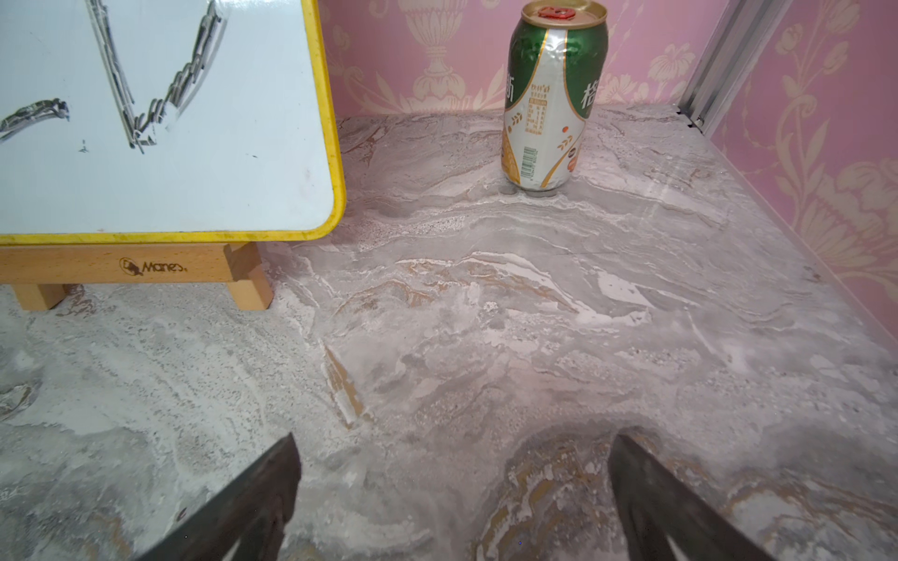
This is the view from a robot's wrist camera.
[INFO] tool-frame move to the green can at [559, 39]: right 0.07m, then up 0.12m, then forward 0.17m
